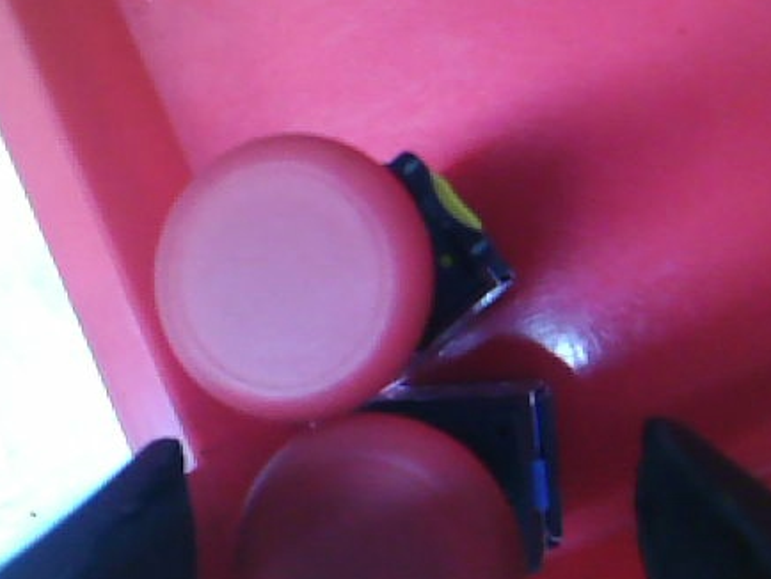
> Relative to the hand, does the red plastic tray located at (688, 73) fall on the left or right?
right
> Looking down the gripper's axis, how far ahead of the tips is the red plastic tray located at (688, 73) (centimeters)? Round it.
around 8 centimeters
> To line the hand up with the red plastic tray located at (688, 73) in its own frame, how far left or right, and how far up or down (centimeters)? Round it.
right 5 centimeters, up 4 centimeters
